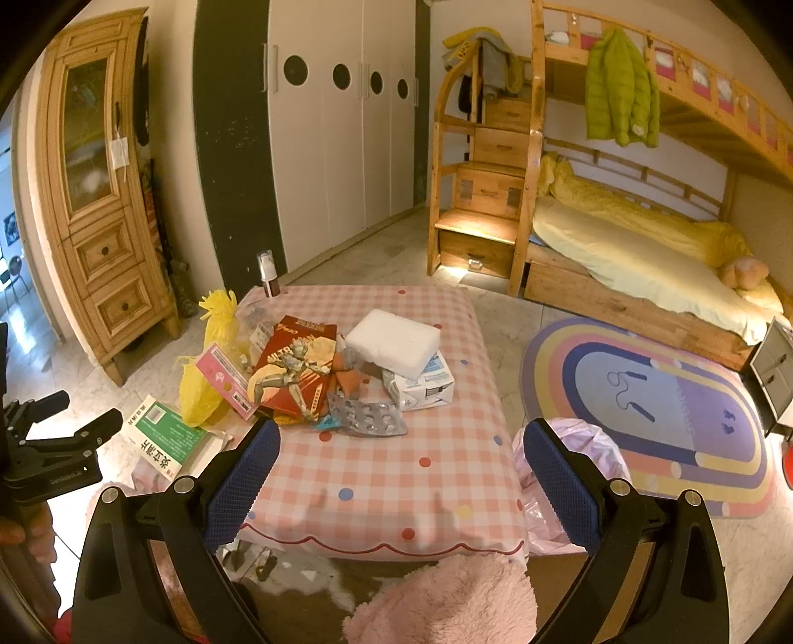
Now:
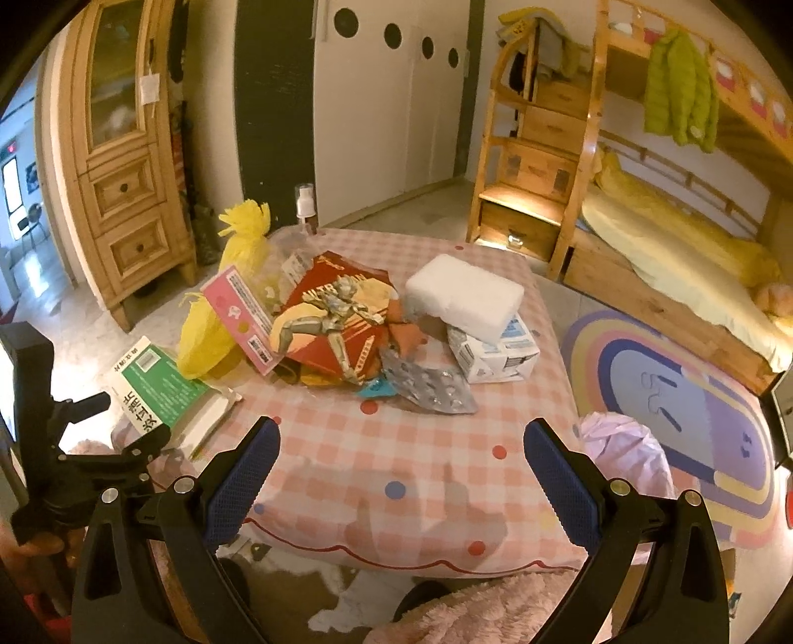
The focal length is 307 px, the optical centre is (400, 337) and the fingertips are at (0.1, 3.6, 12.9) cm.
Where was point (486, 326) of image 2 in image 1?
[405, 367]
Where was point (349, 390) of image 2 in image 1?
[310, 425]
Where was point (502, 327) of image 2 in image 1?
[420, 366]
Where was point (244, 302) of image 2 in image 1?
[225, 369]
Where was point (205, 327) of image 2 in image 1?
[200, 388]
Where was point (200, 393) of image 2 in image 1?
[201, 436]
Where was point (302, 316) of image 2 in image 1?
[268, 374]
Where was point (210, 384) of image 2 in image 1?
[208, 429]
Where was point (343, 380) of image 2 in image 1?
[304, 418]
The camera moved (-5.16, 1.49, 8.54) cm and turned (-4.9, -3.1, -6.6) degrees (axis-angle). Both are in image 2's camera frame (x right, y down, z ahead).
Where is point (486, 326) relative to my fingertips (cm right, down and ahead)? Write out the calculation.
Same point in image 1: (405, 367)
Lens distortion: small
Without the rotation = (405, 367) rotated by (4.9, 3.1, 6.6) degrees = (420, 342)
Shift in x = 420 − 486 = -66 px
Pixels from centre = 420 − 400 = 20 px
Depth = (focal length × move right − pixels from centre × move ahead) ÷ shift = (307 × (-5.16) − 20 × 8.54) ÷ (-66) = (-1584.12 − 170.8) ÷ (-66) = -1754.92 ÷ (-66) = 26.6 cm
Right of the camera ≈ 7.6 cm
Down from the camera ≈ -1.0 cm
Offset = (right, down, depth) − fingertips = (7.6, -1.0, 26.6) − (0.1, 3.6, 12.9) = (7.5, -4.6, 13.7) cm
Would closing now pinch that exact spot? no
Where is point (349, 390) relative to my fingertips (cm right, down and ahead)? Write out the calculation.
Same point in image 1: (310, 425)
Lens distortion: too large to triangulate
Estimated depth ≈ 26.6 cm
Right of the camera = (x − centre x) × depth ÷ focal length = (349 − 400) × 26.6 ÷ 307 = -4.4 cm
Down from the camera = (y − centre y) × depth ÷ focal length = (390 − 337) × 26.6 ÷ 307 = 4.6 cm
Offset = (right, down, depth) − fingertips = (-4.4, 4.6, 26.6) − (0.1, 3.6, 12.9) = (-4.5, 1.0, 13.7) cm
Would closing now pinch that exact spot? no
